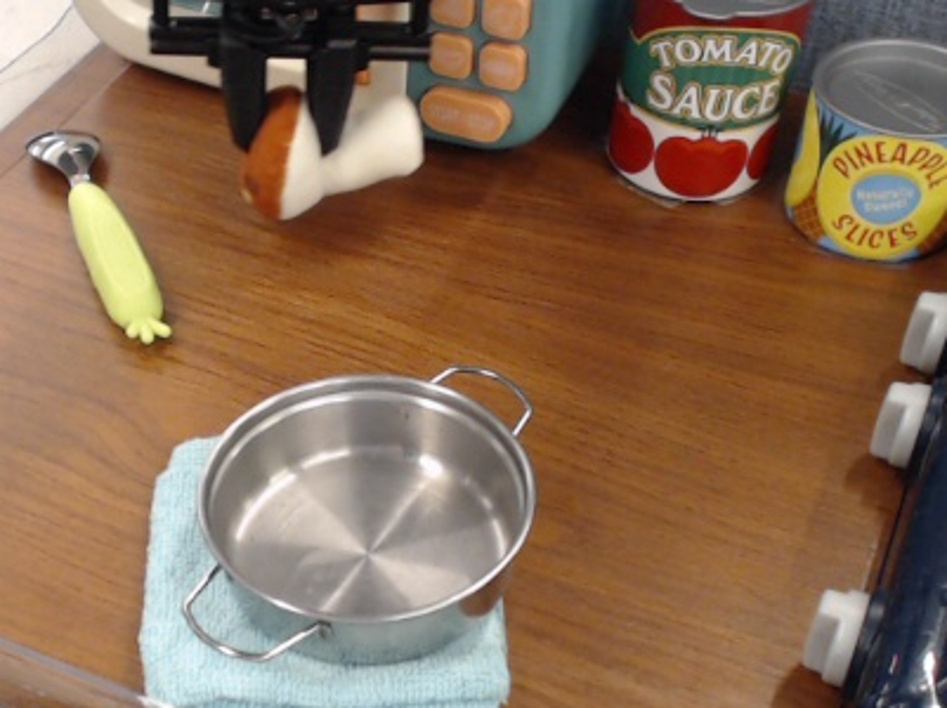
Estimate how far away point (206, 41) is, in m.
0.507
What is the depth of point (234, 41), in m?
0.498
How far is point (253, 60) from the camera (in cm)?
50.3
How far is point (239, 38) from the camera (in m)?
0.498
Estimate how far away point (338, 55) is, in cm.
50.3
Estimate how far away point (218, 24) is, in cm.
50.9
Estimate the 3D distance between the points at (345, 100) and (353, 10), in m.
0.031
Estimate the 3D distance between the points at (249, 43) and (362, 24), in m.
0.040
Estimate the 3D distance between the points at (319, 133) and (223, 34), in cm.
5.2
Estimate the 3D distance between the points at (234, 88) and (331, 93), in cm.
3.5
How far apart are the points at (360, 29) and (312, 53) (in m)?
0.020
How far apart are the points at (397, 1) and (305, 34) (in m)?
0.035
